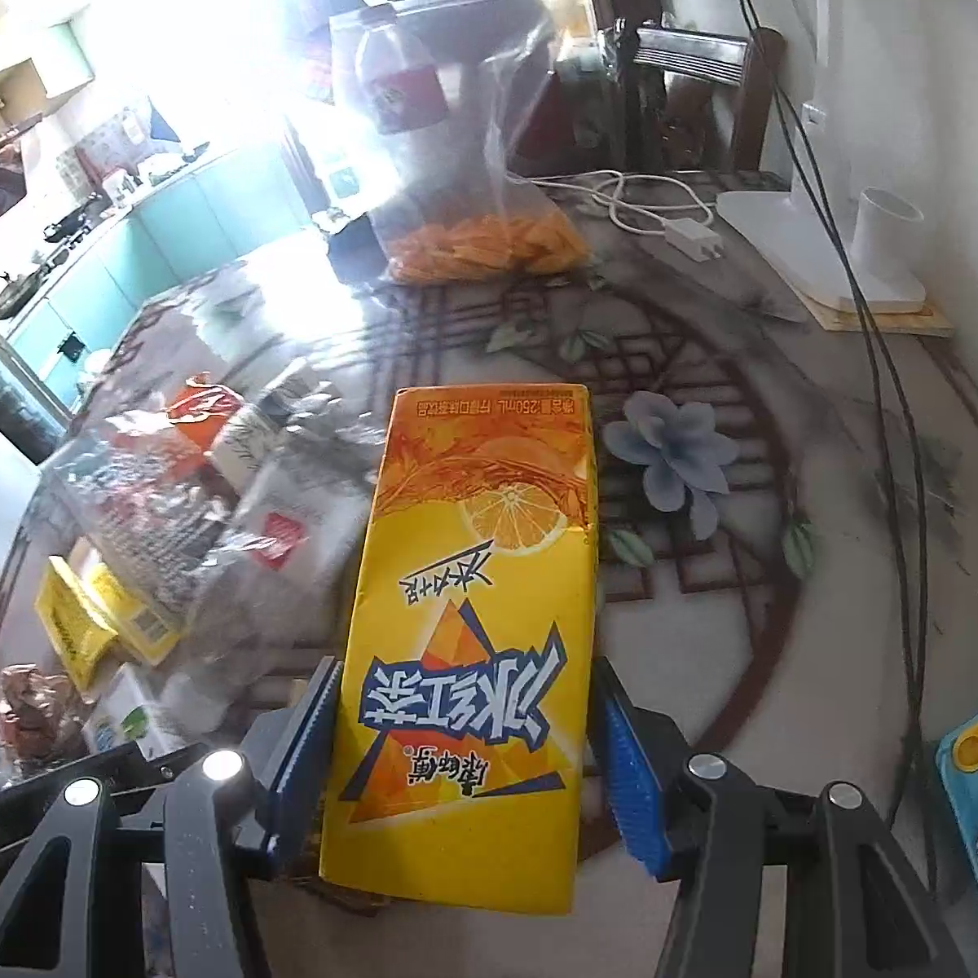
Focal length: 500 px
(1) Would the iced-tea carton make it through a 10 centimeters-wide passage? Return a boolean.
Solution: True
